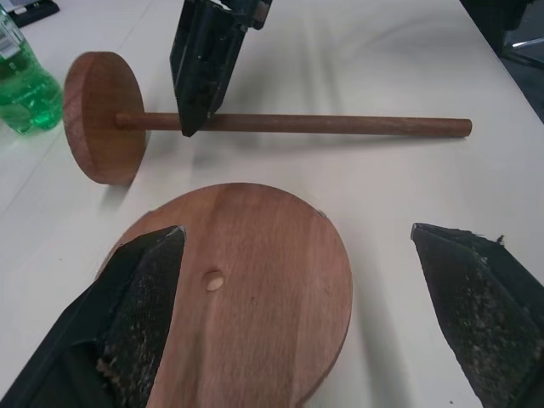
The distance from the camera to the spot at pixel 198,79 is 0.188 m.
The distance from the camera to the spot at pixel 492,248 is 0.073 m.
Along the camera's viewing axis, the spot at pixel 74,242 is 0.224 m out.
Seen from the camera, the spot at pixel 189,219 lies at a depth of 0.204 m.
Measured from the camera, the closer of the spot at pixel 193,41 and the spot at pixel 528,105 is the spot at pixel 193,41.
